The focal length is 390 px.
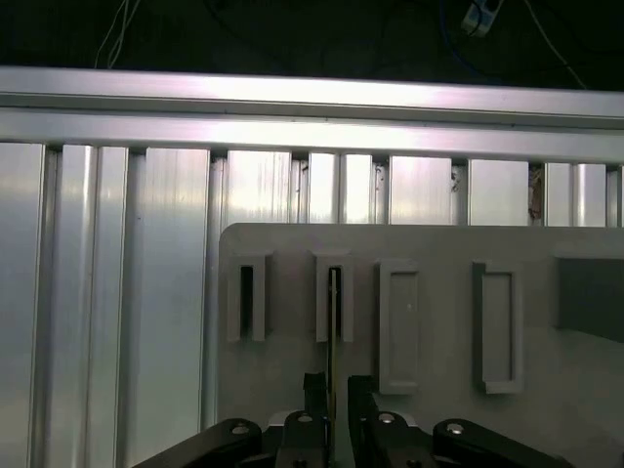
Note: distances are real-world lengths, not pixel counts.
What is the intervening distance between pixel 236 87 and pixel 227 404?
152mm

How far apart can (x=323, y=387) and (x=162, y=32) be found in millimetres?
1135

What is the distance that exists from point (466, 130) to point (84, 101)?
0.624ft

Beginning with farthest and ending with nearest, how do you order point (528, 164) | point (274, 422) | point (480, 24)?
point (480, 24) → point (528, 164) → point (274, 422)

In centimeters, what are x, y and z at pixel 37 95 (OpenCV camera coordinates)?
(-13.3, -6.7, 18.6)

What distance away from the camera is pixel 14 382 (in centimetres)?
18.1

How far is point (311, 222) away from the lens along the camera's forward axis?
7.46 inches

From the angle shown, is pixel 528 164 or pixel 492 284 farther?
pixel 528 164

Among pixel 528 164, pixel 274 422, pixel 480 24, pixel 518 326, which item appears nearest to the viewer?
pixel 274 422

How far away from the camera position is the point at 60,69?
188 millimetres

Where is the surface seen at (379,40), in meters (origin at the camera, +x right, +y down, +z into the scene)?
(0.180, -0.516, 1.033)

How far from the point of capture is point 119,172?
0.189 m

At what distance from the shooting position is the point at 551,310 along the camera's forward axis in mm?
183

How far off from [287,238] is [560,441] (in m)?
0.161

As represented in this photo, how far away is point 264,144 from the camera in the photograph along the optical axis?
7.54 inches

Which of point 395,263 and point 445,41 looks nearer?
point 395,263

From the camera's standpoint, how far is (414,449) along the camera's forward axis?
0.298 feet

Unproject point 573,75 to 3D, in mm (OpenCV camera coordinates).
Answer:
(716, -433, 1055)

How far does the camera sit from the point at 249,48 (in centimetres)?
102.2

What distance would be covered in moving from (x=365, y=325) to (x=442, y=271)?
0.045 metres

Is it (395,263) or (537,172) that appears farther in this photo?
(537,172)

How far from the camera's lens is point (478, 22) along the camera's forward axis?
103.7cm

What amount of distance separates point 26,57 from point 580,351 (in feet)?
4.356
